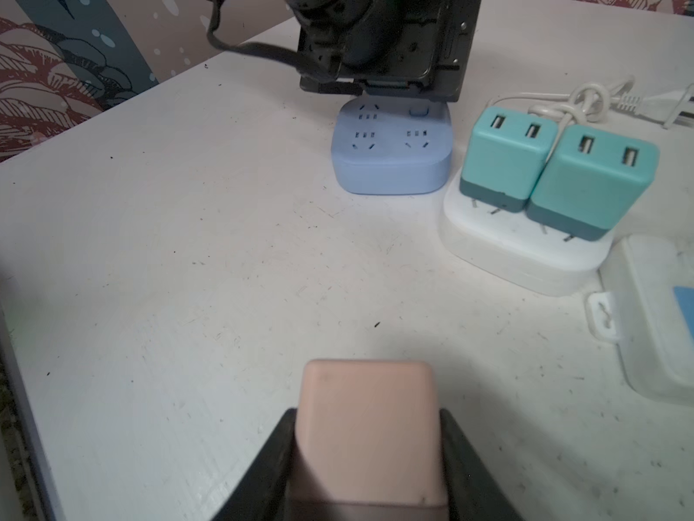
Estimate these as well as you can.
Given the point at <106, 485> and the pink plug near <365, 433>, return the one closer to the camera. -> the pink plug near <365, 433>
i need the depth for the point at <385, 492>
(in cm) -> about 7.1cm
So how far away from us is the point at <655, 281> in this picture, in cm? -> about 13.7cm
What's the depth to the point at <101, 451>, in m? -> about 0.170m
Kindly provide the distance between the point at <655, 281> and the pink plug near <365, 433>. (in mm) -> about 166mm
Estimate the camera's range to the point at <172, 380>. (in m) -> about 0.184m
